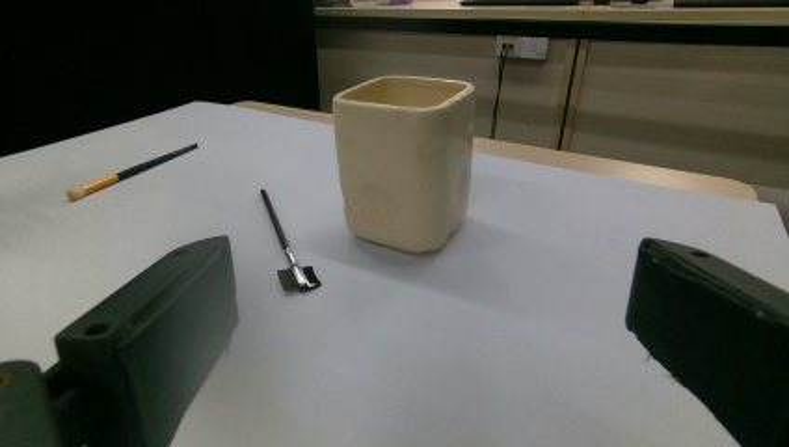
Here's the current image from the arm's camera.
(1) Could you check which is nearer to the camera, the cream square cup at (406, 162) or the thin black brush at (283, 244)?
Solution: The cream square cup.
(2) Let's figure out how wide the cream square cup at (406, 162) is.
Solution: About 9.8 centimetres.
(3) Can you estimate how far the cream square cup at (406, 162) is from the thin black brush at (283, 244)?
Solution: About 12.0 centimetres.
